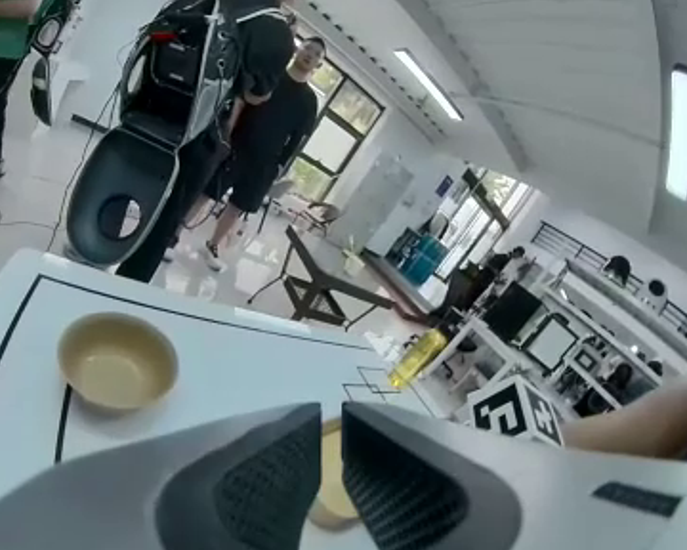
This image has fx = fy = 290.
> Which is closest to the camera between the point at (485, 56) and the point at (497, 182)?
point at (485, 56)
> please estimate depth for the point at (268, 138)
Measure in feet. Just the number.
5.2
> How far is the point at (153, 342) from where the picture was taken in feet? Just the number.
0.9
